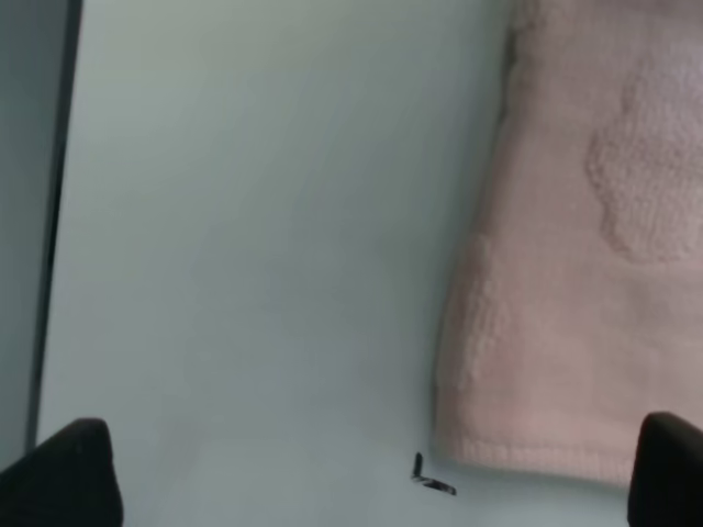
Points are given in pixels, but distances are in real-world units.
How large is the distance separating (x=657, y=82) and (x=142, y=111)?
0.120 meters

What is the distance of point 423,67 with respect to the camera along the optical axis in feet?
0.522

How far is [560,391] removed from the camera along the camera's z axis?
0.160 meters

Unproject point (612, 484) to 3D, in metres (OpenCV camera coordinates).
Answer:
(0.065, 0.055, 0.169)

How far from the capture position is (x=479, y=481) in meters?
0.170

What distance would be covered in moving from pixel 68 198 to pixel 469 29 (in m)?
0.105

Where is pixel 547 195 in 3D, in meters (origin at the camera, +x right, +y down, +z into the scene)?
(0.045, -0.016, 0.155)

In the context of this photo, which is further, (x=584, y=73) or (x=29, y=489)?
(x=584, y=73)

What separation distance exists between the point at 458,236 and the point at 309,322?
0.043 meters

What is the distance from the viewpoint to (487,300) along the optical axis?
0.517 ft

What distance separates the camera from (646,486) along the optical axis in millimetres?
106

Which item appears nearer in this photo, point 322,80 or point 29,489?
point 29,489

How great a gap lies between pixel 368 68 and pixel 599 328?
0.271 feet

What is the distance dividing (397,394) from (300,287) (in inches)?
1.43

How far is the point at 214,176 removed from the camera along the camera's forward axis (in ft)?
0.537

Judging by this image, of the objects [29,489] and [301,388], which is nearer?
[29,489]

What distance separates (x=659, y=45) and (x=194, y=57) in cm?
10.7

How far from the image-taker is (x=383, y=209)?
163 mm

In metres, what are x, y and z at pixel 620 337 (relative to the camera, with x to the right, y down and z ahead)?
(0.063, 0.017, 0.161)

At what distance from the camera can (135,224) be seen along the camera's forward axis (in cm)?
16.6

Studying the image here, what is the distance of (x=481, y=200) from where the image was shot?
0.525ft
